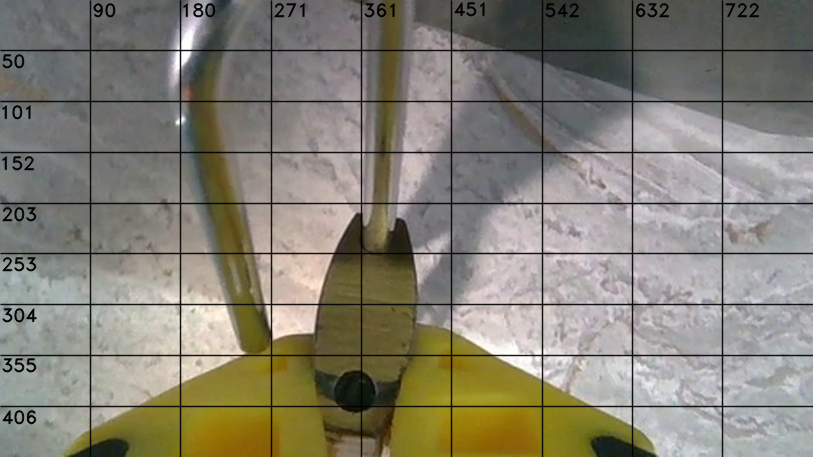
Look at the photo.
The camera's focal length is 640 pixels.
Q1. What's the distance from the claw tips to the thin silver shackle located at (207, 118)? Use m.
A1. 0.055 meters

